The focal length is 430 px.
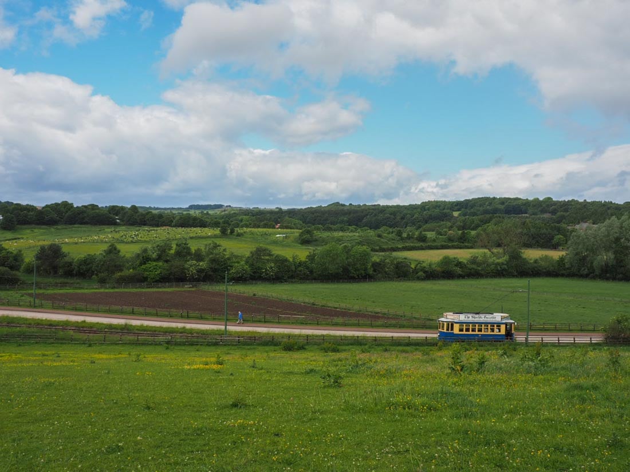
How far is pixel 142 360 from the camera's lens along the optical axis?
27.0 meters

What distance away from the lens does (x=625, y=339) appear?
40375mm

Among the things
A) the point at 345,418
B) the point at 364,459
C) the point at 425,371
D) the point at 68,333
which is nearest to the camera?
the point at 364,459

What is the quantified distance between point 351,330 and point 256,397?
32.2m

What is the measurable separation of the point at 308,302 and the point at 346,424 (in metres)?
53.3

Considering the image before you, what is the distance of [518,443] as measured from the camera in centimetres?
1012

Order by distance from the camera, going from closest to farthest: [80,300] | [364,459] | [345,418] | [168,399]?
[364,459], [345,418], [168,399], [80,300]

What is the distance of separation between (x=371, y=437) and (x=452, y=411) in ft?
9.83

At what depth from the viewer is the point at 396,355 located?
30203mm

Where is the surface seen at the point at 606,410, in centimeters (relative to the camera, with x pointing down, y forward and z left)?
(482, 1188, -805)

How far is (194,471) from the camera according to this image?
31.5ft

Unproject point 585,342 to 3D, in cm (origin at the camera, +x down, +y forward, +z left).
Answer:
(992, 3988, -2501)

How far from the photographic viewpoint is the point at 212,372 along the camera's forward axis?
21734mm

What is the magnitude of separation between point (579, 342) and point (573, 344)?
1.73m

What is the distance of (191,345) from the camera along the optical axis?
35.9m

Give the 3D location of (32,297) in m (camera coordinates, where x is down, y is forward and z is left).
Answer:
(8.67, 60.94, 39.93)

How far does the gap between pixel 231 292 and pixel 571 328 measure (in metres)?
49.9

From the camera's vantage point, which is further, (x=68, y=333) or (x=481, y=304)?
(x=481, y=304)

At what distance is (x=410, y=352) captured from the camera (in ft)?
115

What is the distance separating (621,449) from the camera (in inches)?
376

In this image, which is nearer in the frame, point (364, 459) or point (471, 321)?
point (364, 459)

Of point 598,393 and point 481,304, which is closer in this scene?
point 598,393

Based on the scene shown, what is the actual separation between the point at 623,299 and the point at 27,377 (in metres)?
80.8
